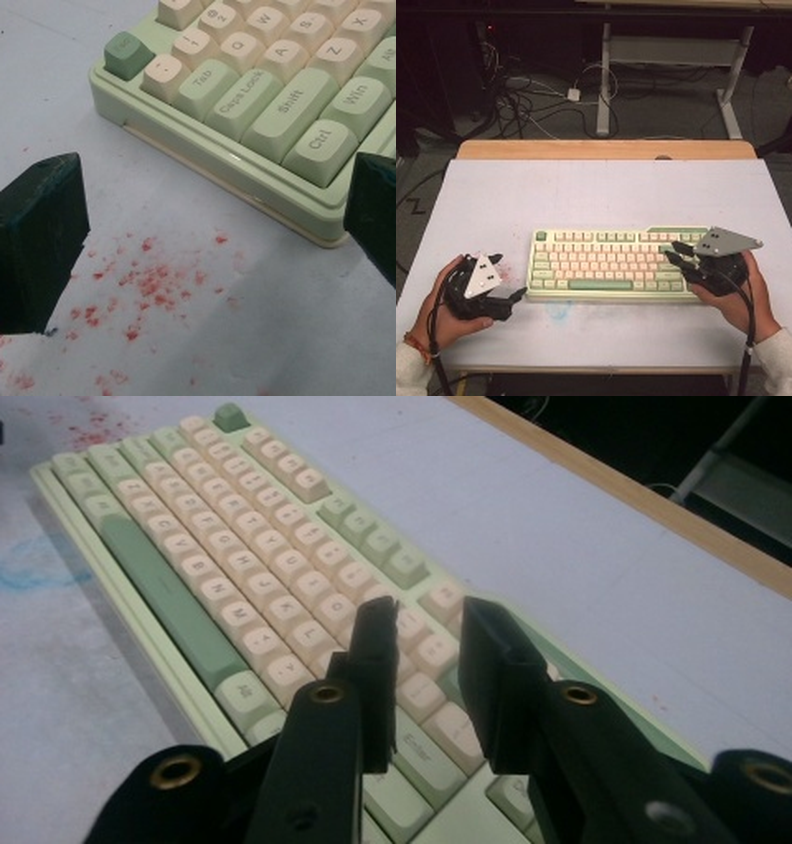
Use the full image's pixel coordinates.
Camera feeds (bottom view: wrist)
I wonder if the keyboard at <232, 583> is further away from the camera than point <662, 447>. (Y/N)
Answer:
N.
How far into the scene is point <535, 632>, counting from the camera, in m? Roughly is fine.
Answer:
0.20 m.
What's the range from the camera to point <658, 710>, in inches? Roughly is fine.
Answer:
9 in.
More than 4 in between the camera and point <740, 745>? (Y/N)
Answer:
Y.
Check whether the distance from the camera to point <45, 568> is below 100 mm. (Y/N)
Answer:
N.
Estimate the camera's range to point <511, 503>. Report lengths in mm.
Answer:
334 mm.
